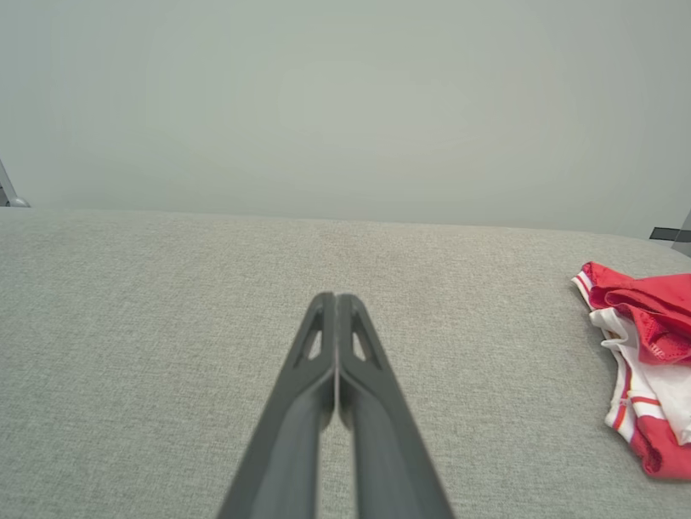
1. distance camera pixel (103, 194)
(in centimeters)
approximately 77.4 cm
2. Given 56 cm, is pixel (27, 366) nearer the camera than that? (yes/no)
yes
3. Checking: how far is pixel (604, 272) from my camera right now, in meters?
approximately 0.363 m
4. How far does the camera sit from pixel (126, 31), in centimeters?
approximately 60.0 cm
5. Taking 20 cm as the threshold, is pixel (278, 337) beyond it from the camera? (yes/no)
yes
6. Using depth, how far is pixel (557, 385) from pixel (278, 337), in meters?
approximately 0.192 m
